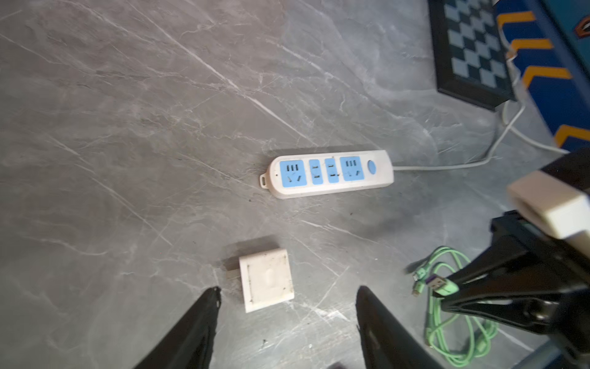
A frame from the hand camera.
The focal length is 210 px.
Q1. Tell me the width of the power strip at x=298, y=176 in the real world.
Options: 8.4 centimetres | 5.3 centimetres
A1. 5.3 centimetres

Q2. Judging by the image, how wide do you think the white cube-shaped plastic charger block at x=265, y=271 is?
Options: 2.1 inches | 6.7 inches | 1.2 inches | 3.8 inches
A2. 2.1 inches

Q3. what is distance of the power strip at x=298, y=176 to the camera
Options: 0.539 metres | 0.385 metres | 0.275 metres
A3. 0.275 metres

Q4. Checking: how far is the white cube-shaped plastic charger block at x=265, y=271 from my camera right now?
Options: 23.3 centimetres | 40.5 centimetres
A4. 23.3 centimetres

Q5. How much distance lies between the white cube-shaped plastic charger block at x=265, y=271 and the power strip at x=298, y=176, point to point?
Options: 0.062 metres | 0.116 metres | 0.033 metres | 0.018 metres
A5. 0.116 metres

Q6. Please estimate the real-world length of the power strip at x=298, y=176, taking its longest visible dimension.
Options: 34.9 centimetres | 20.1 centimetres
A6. 20.1 centimetres

